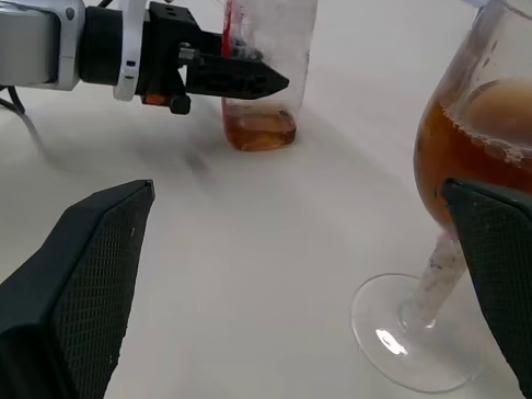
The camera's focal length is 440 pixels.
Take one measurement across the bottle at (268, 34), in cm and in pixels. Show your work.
True span: about 6.4 cm
Endpoints: (223, 30), (310, 39)
Span in the image = sqrt((310 - 223)^2 + (39 - 30)^2) = 87 px
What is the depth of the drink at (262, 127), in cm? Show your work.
True span: about 5.7 cm
Endpoints: (224, 127), (295, 127)
Span in the image = 295 - 224 = 71 px
Depth = focal length * true span / span in the image = 440 * 5.7 / 71 = 35.3 cm
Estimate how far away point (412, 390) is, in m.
0.22
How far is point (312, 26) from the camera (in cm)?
31.9
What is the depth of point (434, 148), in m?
0.16
